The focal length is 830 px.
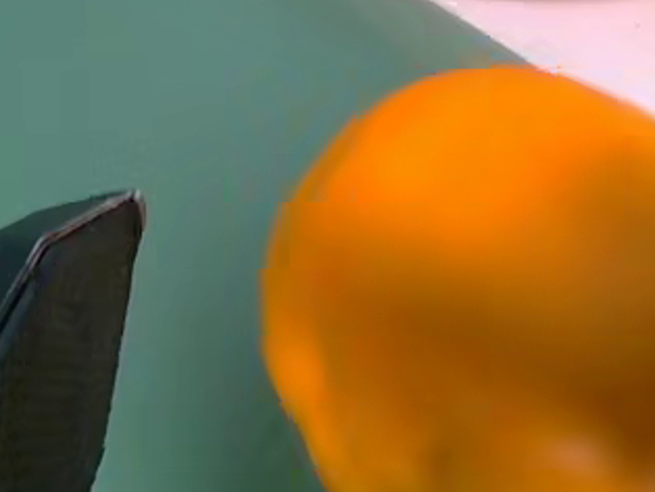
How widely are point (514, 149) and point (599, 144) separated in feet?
0.037

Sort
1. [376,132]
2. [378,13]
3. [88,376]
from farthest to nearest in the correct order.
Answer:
[378,13] → [376,132] → [88,376]

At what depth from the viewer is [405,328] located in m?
0.096

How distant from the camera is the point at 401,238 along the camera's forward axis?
9.8 centimetres

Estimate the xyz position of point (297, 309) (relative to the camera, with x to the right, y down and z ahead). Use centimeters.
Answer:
(-0.4, 0.8, 10.4)

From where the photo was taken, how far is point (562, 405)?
0.296ft

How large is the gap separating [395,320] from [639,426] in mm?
29

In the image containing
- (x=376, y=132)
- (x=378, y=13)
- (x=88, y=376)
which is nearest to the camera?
(x=88, y=376)

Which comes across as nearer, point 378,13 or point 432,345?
point 432,345

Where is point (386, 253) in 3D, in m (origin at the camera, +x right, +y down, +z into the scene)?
(0.007, 0.001, 0.098)

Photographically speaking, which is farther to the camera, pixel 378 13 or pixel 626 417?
pixel 378 13

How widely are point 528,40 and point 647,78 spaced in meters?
0.030

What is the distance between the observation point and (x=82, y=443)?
0.269 feet

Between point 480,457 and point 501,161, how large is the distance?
3.6 centimetres

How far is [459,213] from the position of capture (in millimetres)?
98

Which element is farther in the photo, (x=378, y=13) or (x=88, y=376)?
(x=378, y=13)

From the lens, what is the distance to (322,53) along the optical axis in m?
0.194

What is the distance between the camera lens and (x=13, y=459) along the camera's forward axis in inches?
2.66

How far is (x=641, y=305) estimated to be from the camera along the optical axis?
0.306ft

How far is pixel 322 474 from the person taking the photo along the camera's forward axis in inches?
4.11

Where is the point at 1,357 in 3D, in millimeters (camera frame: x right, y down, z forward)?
(-25, 9, 65)

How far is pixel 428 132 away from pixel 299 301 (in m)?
0.027
